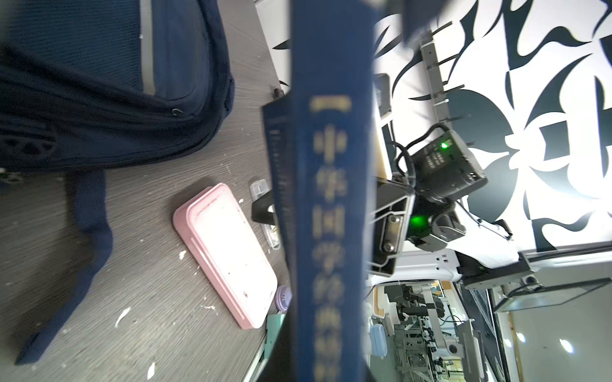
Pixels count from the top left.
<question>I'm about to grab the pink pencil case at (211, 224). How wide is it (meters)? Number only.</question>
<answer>0.090</answer>
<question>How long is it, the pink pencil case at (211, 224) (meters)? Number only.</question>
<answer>0.203</answer>
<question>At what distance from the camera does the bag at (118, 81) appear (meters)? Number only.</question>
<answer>0.183</answer>
